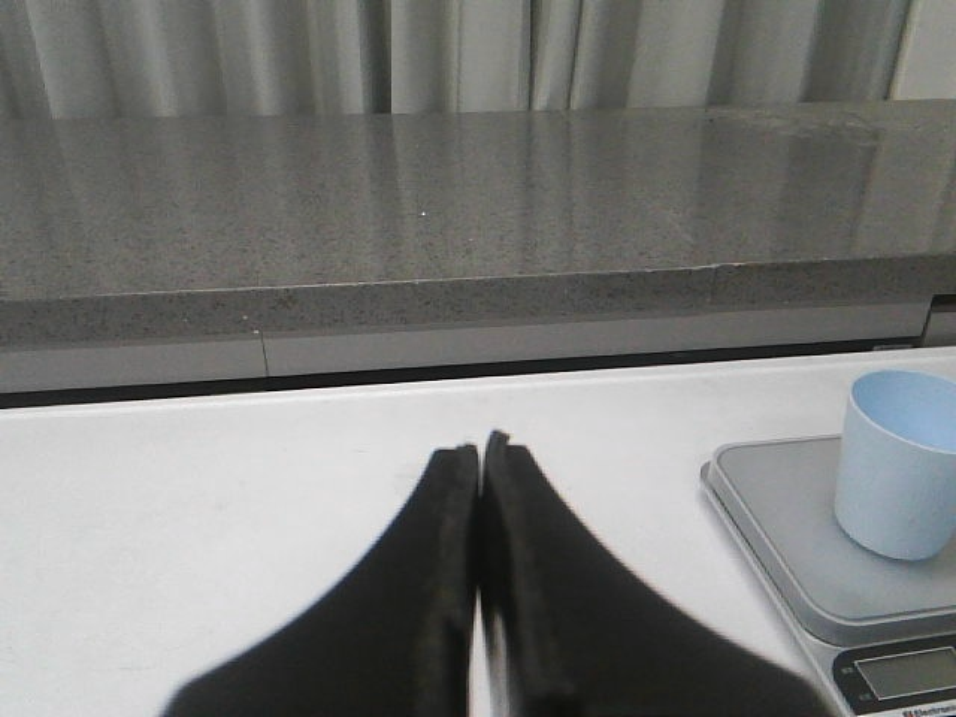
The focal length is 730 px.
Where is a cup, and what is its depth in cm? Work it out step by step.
Location: (894, 504)
Edges: (895, 371), (895, 557)
Span in pixels = 557 - 371 = 186 px
Real span ~ 10.0 cm
Distance = focal length * real span / span in pixels = 730 * 10.0 / 186 = 39.2 cm
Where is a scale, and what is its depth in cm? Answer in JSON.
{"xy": [871, 619], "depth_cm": 36.9}
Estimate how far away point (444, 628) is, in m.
0.070
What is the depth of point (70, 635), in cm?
40.1
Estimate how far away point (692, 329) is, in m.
0.644
